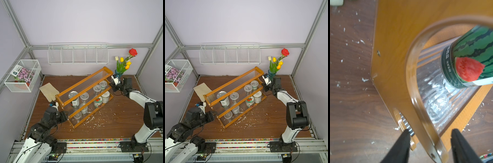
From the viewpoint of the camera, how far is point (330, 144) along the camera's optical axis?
0.206 metres

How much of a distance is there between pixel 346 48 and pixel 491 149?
0.642 metres

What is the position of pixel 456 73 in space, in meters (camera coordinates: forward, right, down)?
(0.102, 0.053, -0.009)

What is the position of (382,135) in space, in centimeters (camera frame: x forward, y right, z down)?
(23.6, -6.3, 11.6)

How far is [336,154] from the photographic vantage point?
0.206 m

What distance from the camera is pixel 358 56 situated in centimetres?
24.7

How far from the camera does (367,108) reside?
0.774ft

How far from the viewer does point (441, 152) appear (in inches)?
3.46

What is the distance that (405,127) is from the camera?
0.201m

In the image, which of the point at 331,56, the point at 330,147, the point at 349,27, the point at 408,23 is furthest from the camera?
the point at 349,27

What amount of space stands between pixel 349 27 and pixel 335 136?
0.219m

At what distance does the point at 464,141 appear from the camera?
6.9cm

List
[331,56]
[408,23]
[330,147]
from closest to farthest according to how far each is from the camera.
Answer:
1. [408,23]
2. [330,147]
3. [331,56]

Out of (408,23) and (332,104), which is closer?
(408,23)

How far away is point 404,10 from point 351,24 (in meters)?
0.249

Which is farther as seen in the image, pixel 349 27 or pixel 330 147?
pixel 349 27

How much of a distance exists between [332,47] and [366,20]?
0.329ft

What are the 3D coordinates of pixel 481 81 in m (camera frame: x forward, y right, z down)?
(0.086, 0.072, 0.000)

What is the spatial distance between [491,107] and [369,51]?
586mm

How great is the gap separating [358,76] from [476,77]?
0.238 m

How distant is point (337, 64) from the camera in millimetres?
231

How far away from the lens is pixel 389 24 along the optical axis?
8.0 centimetres

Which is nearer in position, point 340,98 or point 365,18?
point 340,98
